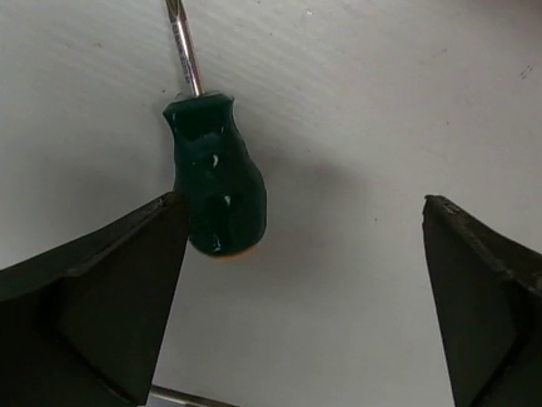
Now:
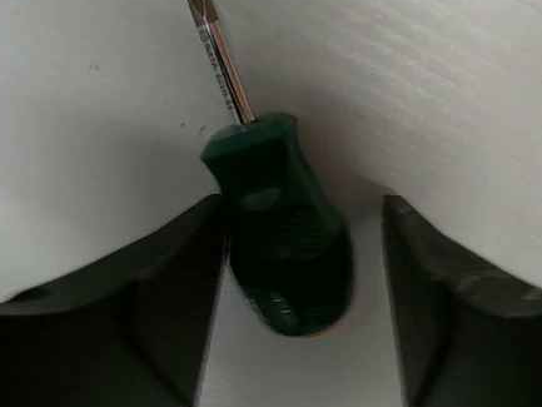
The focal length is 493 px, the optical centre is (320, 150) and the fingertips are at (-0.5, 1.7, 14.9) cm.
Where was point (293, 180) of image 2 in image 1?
[228, 139]
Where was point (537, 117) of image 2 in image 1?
[416, 87]
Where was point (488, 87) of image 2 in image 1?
[382, 65]
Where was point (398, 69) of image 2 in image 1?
[318, 54]
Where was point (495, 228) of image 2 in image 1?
[392, 173]
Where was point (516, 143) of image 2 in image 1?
[403, 107]
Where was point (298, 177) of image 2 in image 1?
[231, 136]
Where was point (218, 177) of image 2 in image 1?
[173, 129]
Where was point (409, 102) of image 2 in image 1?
[326, 79]
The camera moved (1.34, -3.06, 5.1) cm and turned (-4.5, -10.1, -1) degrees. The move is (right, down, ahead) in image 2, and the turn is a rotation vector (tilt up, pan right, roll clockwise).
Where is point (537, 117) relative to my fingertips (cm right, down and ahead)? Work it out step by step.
Match in image 1: (416, 87)
Lens distortion: small
Corrected for the turn = (416, 87) rotated by (4.5, 10.1, 1) degrees = (514, 45)
Disparity in y = 45 - 117 = -72 px
Pixels from centre = 45 - 150 = -105 px
Depth = (focal length · move down - pixels from centre · move ahead) / disparity = (493 · (-3.06) - (-105) · 5.1) / (-72) = (-1508.58 - (-535.5)) / (-72) = -973.08 / (-72) = 13.5 cm
Right of the camera = (x - centre x) · depth / focal length = (537 - 320) · 13.5 / 493 = 5.9 cm
Down from the camera = (y - centre y) · depth / focal length = (117 - 150) · 13.5 / 493 = -0.9 cm
Offset = (right, down, depth) - fingertips = (5.9, -0.9, 13.5) - (-0.5, 1.7, 14.9) = (6.4, -2.6, -1.4) cm
Is that point where the fingertips would close? no
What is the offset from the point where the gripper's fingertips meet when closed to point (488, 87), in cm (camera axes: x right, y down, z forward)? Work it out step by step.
Match in image 1: (382, 65)
Lens distortion: small
Corrected for the turn = (382, 65) rotated by (4.5, 10.1, 1) degrees = (477, 22)
Disparity in y = 22 - 87 = -65 px
Pixels from centre = 22 - 150 = -128 px
Depth = (focal length · move down - pixels from centre · move ahead) / disparity = (493 · (-3.06) - (-128) · 5.1) / (-65) = (-1508.58 - (-652.8)) / (-65) = -855.78 / (-65) = 13.2 cm
Right of the camera = (x - centre x) · depth / focal length = (488 - 320) · 13.2 / 493 = 4.5 cm
Down from the camera = (y - centre y) · depth / focal length = (87 - 150) · 13.2 / 493 = -1.7 cm
Offset = (right, down, depth) - fingertips = (4.5, -1.7, 13.2) - (-0.5, 1.7, 14.9) = (5.0, -3.4, -1.7) cm
Is that point where the fingertips would close? no
